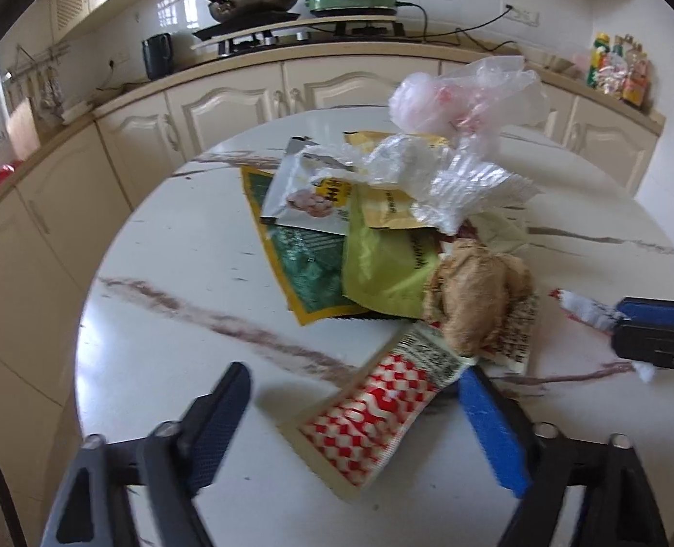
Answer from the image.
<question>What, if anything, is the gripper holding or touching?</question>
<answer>The gripper's fingers are open around one end of a flat packet, and it does not appear to be gripping anything firmly.</answer>
<question>Tell me how much more distant the point at 559,165 is than the point at 438,286. Use centimeters.</question>
<answer>15.8 cm.</answer>
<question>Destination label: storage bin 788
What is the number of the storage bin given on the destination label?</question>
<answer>The destination label gives storage bin number 788.</answer>
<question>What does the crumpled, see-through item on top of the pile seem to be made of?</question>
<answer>Thin clear plastic</answer>
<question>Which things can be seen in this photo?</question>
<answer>The photo shows a round table with several packets, crumpled clear plastic and a lumpy brown item, with kitchen cabinets, a stove, a dark kettle and bottles behind it.</answer>
